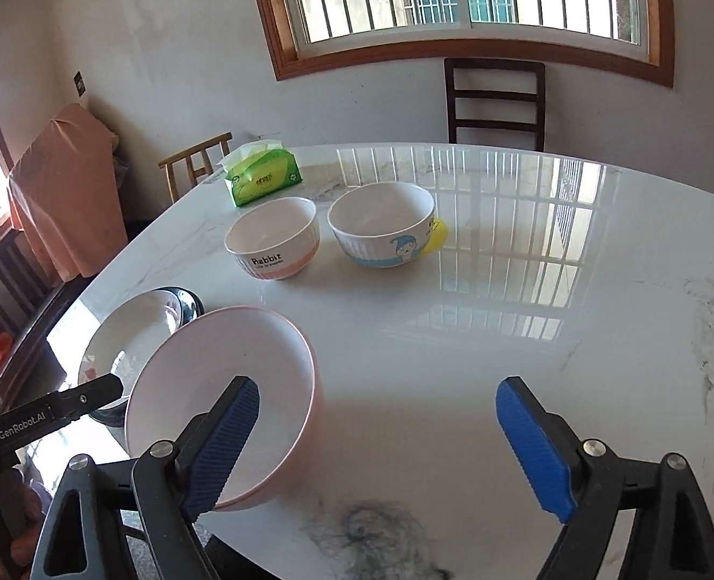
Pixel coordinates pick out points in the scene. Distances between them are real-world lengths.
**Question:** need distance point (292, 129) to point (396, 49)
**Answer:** 58.4 cm or so.

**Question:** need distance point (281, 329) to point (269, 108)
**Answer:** 137.0 cm or so.

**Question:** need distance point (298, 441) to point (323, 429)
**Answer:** 9.1 cm or so.

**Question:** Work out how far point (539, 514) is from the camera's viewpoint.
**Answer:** About 15.2 cm.

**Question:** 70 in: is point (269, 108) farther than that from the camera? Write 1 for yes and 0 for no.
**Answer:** 0

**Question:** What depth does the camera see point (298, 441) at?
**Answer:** The camera is 15.2 cm from point (298, 441).

